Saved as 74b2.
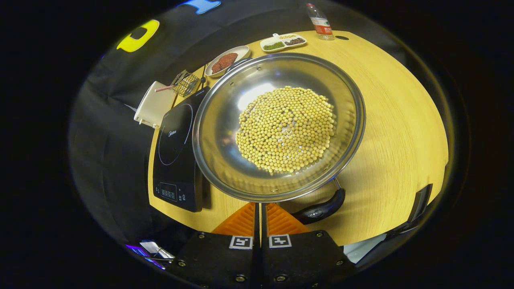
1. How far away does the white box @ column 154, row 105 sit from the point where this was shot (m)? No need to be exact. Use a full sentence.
Judging by eye, the white box @ column 154, row 105 is 0.38 m from the camera.
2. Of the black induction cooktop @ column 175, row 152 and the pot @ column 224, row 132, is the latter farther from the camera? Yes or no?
no
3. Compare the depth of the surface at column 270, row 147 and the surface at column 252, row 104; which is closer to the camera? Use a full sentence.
Between the surface at column 270, row 147 and the surface at column 252, row 104, the lens is nearest to the surface at column 270, row 147.
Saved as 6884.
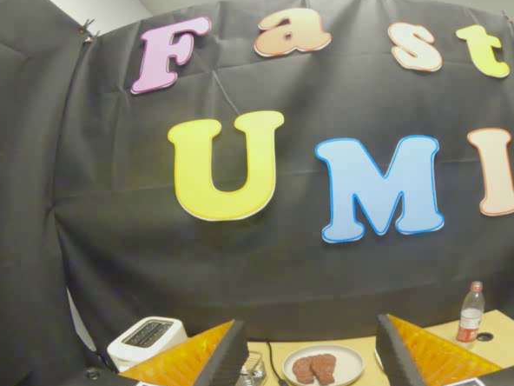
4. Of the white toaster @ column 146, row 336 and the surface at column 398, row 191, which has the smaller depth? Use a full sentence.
Depth-wise, of the white toaster @ column 146, row 336 and the surface at column 398, row 191, the nearer is the white toaster @ column 146, row 336.
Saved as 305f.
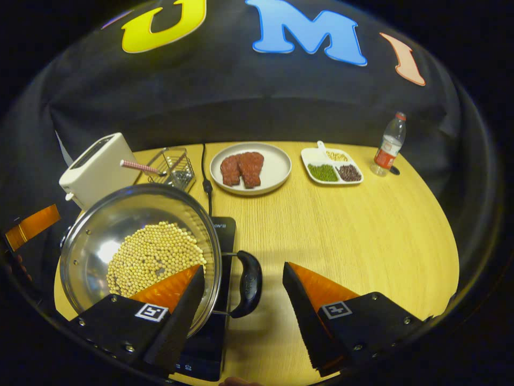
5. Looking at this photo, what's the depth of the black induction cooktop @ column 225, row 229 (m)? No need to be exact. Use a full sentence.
Measured from the camera, the black induction cooktop @ column 225, row 229 is 0.32 m away.
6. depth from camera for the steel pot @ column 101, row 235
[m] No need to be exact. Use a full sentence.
The camera sees the steel pot @ column 101, row 235 at a depth of 0.22 m.
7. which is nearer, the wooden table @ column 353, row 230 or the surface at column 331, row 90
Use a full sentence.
Between the wooden table @ column 353, row 230 and the surface at column 331, row 90, the one closer to the camera is the wooden table @ column 353, row 230.
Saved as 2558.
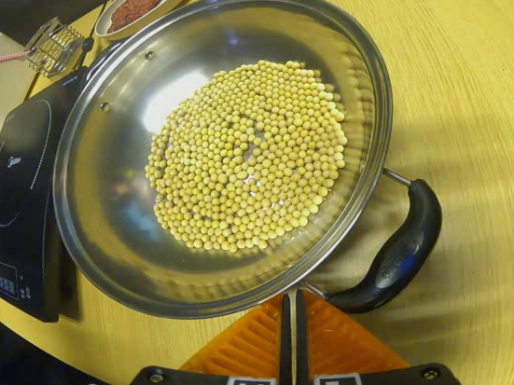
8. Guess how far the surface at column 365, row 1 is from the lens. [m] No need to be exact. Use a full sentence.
The surface at column 365, row 1 is at a depth of 0.25 m.
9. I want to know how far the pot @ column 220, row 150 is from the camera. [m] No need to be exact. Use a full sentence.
Seen from the camera, the pot @ column 220, row 150 lies at a depth of 0.22 m.
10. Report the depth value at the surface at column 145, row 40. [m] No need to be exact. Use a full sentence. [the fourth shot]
The z-distance from the camera to the surface at column 145, row 40 is 0.23 m.
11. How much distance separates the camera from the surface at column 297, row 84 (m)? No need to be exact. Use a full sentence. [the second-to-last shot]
The surface at column 297, row 84 is at a depth of 0.42 m.
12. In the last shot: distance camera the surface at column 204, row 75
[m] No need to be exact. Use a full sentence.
Measured from the camera, the surface at column 204, row 75 is 0.25 m away.
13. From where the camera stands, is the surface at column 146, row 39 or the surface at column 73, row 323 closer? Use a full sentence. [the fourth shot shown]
For the surface at column 146, row 39 versus the surface at column 73, row 323, closer to the camera is the surface at column 146, row 39.
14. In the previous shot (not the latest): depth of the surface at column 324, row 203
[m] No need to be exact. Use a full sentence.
The surface at column 324, row 203 lies at roughly 0.41 m from the camera.
